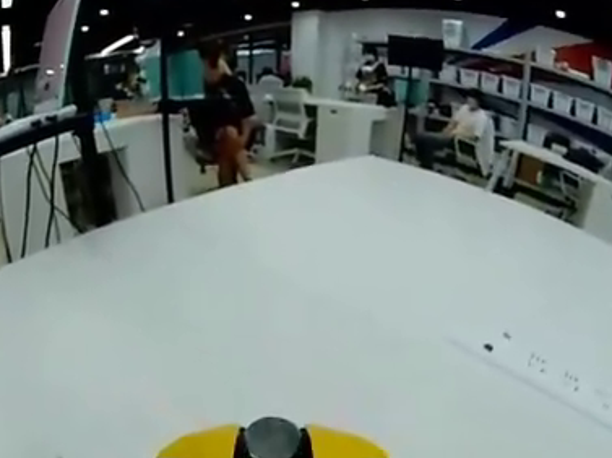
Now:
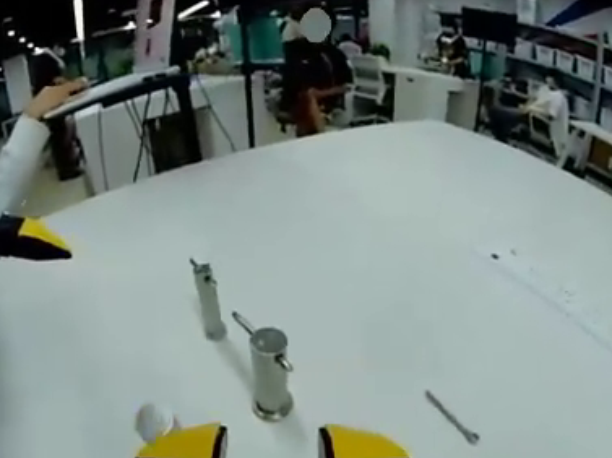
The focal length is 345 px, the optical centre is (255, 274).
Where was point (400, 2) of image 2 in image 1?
[323, 33]
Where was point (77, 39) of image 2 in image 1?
[2, 74]
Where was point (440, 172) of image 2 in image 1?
[393, 226]
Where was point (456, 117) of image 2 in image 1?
[380, 146]
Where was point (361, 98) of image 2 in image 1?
[282, 132]
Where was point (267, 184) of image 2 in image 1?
[181, 260]
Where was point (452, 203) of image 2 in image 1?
[417, 270]
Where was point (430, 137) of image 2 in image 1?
[371, 178]
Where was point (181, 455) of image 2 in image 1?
on the gripper
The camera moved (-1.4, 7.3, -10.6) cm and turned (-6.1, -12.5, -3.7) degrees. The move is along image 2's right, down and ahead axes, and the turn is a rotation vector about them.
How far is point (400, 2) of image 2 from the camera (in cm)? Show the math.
Same point in image 1: (323, 33)
Lens distortion: too large to triangulate
Depth ≈ 388.4 cm
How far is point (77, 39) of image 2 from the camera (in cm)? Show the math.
Same point in image 1: (2, 74)
Lens distortion: too large to triangulate
Depth ≈ 364.7 cm
